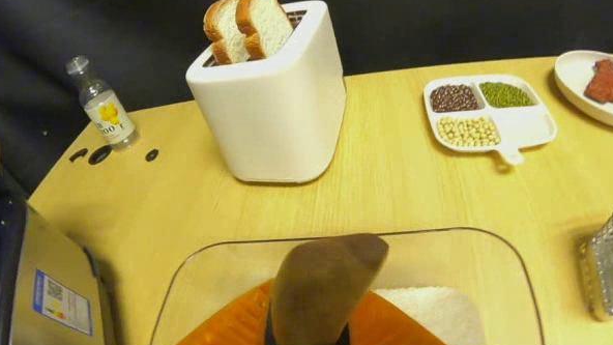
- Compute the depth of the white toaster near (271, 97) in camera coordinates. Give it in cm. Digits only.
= 28.9
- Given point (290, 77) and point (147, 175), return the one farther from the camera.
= point (147, 175)
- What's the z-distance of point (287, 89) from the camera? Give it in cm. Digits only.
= 28.7
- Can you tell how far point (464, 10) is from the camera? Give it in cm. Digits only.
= 51.2
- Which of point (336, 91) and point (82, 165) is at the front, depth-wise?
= point (336, 91)
